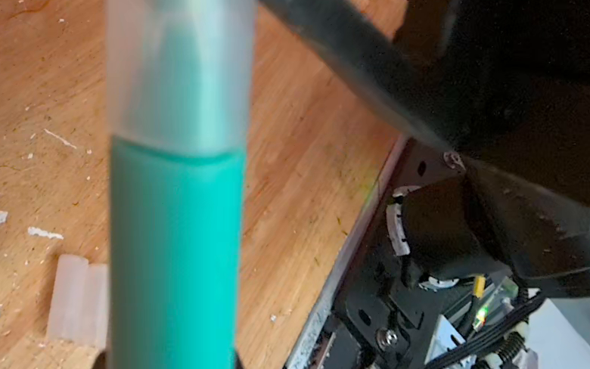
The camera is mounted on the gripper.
Q: Is the camera closer to the surface at (x=60, y=147) than to the surface at (x=445, y=256)? Reply YES or NO.
A: YES
Q: Is the camera closer to the surface at (x=377, y=208) than to the surface at (x=566, y=286)? Reply YES or NO.
A: NO
Q: Is the camera closer to the surface at (x=454, y=36) than to the surface at (x=51, y=358)? Reply YES or NO.
A: YES
Q: The surface at (x=396, y=100): less than 27 centimeters from camera? Reply YES or NO.
A: YES
Q: For the log: distance between the surface at (x=51, y=358) and the surface at (x=396, y=100)? Give it in cm.
A: Approx. 20.8 centimeters
Q: Length of the straight line joining the surface at (x=454, y=36) and the surface at (x=566, y=286)? Give it in cm.
A: Approx. 25.6 centimeters
